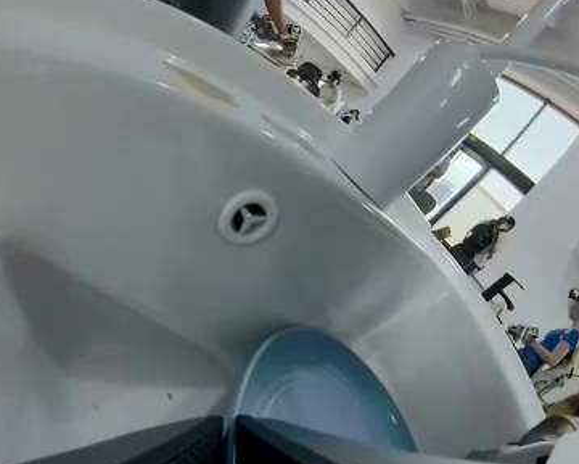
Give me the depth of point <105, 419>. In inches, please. 3.0
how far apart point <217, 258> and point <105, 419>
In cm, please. 11.0
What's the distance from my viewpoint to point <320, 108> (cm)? 19.1
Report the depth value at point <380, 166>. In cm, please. 15.9
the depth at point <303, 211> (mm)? 125
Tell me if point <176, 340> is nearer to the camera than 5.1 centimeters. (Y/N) N
